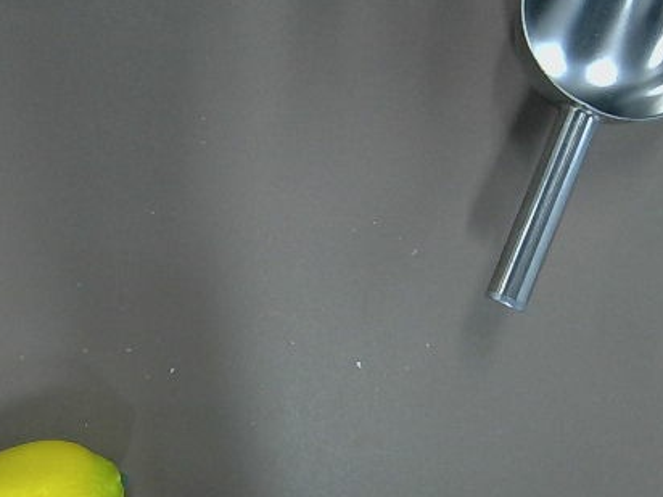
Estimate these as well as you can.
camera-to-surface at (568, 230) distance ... 15.3 inches.
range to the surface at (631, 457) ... 16.1 inches.
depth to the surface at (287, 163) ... 14.7 inches.
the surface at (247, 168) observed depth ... 14.7 inches.
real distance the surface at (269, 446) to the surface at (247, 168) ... 5.8 inches.
